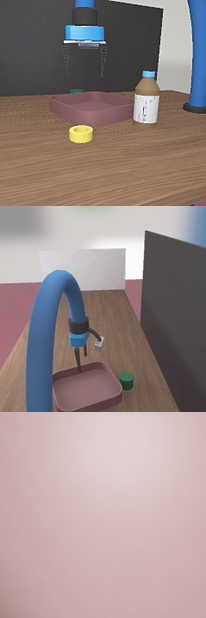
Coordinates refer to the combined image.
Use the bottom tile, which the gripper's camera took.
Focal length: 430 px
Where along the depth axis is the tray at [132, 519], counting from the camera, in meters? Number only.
0.208
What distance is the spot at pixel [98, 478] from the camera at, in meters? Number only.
0.204
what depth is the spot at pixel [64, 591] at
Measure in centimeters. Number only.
21.8
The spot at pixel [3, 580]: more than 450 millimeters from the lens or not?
No.
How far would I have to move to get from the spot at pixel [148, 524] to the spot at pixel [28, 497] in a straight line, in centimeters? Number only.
5.9
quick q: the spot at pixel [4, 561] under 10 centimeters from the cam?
No.
